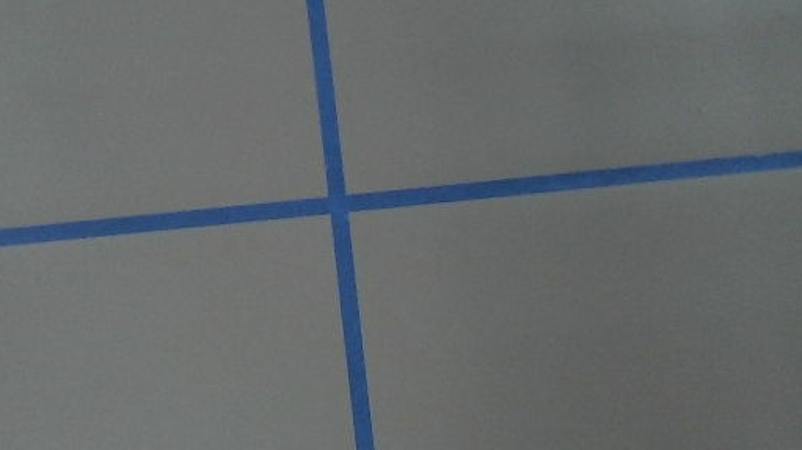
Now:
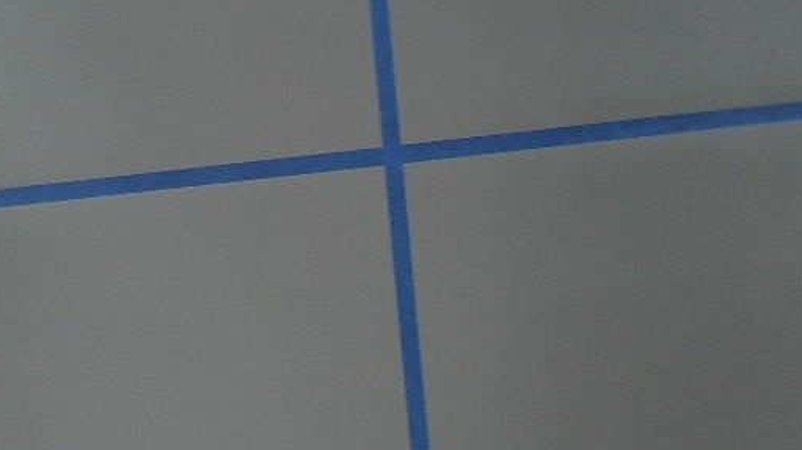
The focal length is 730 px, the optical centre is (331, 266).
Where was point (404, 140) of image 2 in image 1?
[348, 191]
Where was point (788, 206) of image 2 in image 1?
[713, 256]
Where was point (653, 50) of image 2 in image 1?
[587, 106]
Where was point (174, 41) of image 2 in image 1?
[124, 92]
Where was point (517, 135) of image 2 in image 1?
[457, 187]
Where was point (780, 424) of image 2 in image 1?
out of view
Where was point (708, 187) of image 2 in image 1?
[638, 237]
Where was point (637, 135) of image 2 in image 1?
[572, 188]
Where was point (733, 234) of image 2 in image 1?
[661, 282]
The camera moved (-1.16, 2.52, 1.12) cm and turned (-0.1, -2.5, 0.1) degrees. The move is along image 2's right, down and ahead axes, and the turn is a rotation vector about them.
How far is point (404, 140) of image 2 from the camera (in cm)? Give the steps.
In image 1: (348, 191)
Lens distortion: small
Corrected for the turn = (348, 191) rotated by (0.1, 2.5, -0.1) degrees = (380, 190)
Parallax in y = 190 − 140 = 50 px
Pixels from centre = 190 − 266 = -76 px
Depth = (focal length × move down − pixels from centre × move ahead) / parallax = (730 × 2.52 − (-76) × 1.12) / 50 = (1839.6 − (-85.12)) / 50 = 1924.72 / 50 = 38.5 cm
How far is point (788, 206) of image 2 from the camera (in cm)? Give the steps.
In image 1: (713, 256)
Lens distortion: small
Corrected for the turn = (713, 256) rotated by (0.1, 2.5, -0.1) degrees = (755, 254)
Parallax in y = 254 − 206 = 48 px
Pixels from centre = 254 − 266 = -12 px
Depth = (focal length × move down − pixels from centre × move ahead) / parallax = (730 × 2.52 − (-12) × 1.12) / 48 = (1839.6 − (-13.44)) / 48 = 1853.04 / 48 = 38.6 cm
